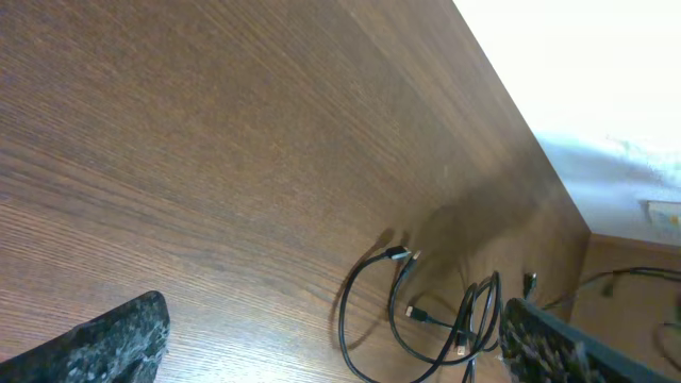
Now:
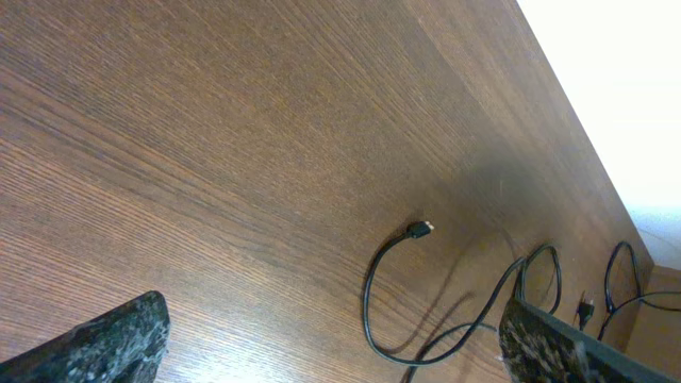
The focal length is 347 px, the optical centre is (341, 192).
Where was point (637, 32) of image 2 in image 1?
[555, 20]
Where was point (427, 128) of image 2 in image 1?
[367, 120]
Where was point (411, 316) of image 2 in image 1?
[366, 306]
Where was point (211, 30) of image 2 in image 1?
[126, 31]
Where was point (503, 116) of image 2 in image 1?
[443, 104]
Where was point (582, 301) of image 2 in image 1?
[526, 273]
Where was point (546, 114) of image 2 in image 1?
[483, 100]
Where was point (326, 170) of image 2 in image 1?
[266, 169]
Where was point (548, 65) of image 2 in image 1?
[482, 53]
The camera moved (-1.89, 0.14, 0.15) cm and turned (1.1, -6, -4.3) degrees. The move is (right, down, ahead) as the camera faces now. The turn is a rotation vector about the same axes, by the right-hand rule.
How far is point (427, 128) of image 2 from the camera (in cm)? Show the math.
Match in image 1: (367, 120)
Lens distortion: small
Corrected for the turn = (367, 120) rotated by (-1.1, 6, 4.3) degrees = (409, 129)
Shift in x = 409 − 427 = -18 px
Pixels from centre = 409 − 341 = 68 px
Depth = (focal length × move right − pixels from centre × move ahead) ÷ shift = (347 × (-1.89) − 68 × 0.15) ÷ (-18) = (-655.83 − 10.2) ÷ (-18) = -666.03 ÷ (-18) = 37.0 cm
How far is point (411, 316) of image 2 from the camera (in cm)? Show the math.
Match in image 1: (366, 306)
Lens distortion: small
Corrected for the turn = (366, 306) rotated by (-1.1, 6, 4.3) degrees = (394, 318)
Shift in x = 394 − 411 = -17 px
Pixels from centre = 394 − 341 = 53 px
Depth = (focal length × move right − pixels from centre × move ahead) ÷ shift = (347 × (-1.89) − 53 × 0.15) ÷ (-17) = (-655.83 − 7.95) ÷ (-17) = -663.78 ÷ (-17) = 39.0 cm
